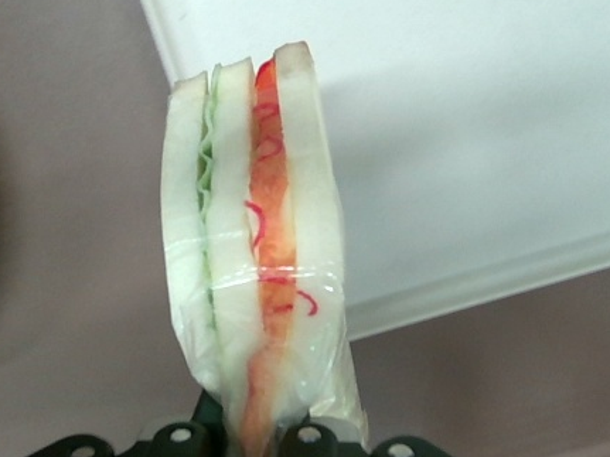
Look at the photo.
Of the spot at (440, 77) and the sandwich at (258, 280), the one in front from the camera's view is the sandwich at (258, 280).
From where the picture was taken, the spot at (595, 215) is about 34 cm away.
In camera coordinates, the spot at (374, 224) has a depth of 34 cm.
